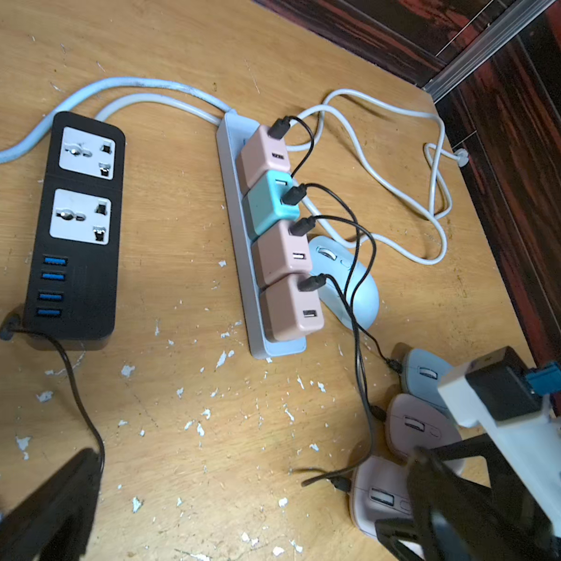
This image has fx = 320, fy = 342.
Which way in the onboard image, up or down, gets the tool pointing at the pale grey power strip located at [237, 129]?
up

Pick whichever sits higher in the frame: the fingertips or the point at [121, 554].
the fingertips

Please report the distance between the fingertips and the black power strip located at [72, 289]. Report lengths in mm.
153mm

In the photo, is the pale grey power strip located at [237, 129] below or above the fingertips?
above

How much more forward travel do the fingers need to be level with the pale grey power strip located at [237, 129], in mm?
280mm

